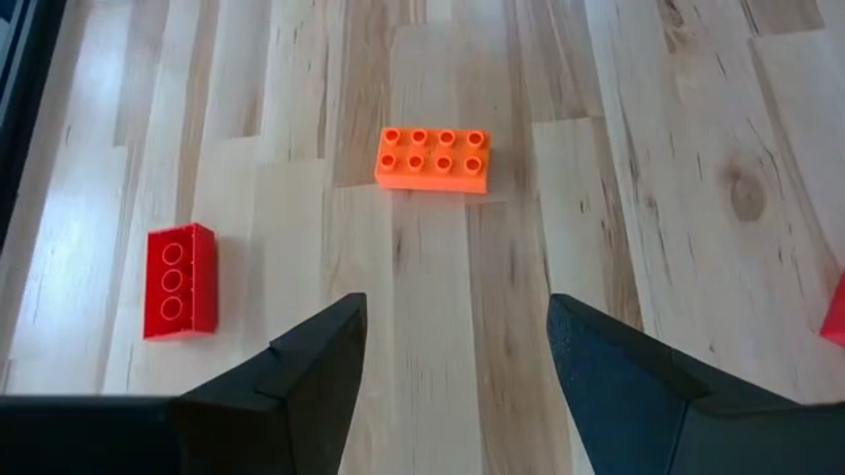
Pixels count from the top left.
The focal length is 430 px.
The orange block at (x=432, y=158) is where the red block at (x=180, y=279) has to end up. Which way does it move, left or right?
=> right
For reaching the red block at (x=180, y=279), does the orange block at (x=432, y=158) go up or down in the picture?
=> down
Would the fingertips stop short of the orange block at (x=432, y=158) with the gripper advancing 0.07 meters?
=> yes
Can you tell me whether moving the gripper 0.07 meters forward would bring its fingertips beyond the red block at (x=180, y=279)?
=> no
